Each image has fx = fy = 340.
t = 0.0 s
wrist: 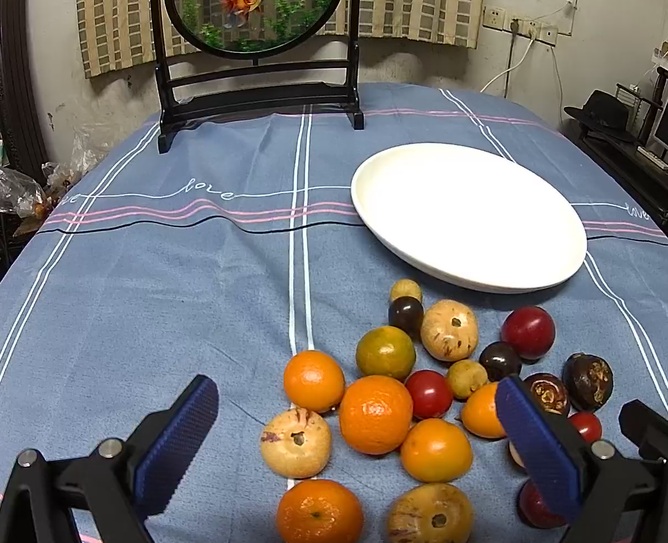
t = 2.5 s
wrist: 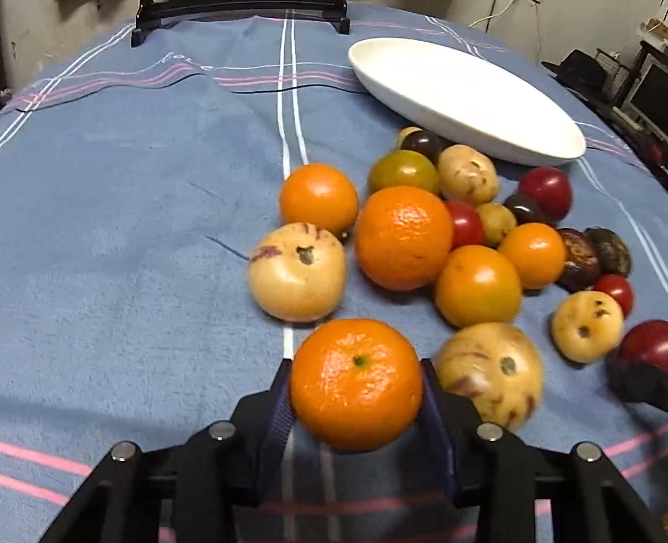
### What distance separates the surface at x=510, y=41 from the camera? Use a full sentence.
From the viewpoint of this photo, the surface at x=510, y=41 is 1026 mm away.

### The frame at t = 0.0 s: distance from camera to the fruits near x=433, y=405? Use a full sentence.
The fruits near x=433, y=405 lies at roughly 185 mm from the camera.

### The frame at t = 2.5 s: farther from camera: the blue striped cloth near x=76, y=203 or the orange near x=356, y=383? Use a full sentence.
Between the blue striped cloth near x=76, y=203 and the orange near x=356, y=383, the more distant from the lens is the blue striped cloth.

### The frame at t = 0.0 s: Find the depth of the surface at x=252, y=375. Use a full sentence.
The surface at x=252, y=375 is at a depth of 224 mm.

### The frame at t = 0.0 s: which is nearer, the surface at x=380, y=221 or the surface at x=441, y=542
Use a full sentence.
Looking at the surface at x=380, y=221 and the surface at x=441, y=542, what sits nearer the lens is the surface at x=441, y=542.

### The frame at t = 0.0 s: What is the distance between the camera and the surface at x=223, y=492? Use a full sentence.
Along the camera's viewing axis, the surface at x=223, y=492 is 165 mm out.

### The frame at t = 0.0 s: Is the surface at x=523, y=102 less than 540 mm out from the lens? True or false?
false

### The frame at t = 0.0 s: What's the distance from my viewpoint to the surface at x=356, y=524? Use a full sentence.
The surface at x=356, y=524 appears at a camera distance of 135 mm.

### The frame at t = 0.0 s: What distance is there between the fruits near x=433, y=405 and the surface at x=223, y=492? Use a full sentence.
The real-world distance between the fruits near x=433, y=405 and the surface at x=223, y=492 is approximately 138 mm.

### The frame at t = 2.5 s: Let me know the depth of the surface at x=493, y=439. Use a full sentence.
The depth of the surface at x=493, y=439 is 69 mm.

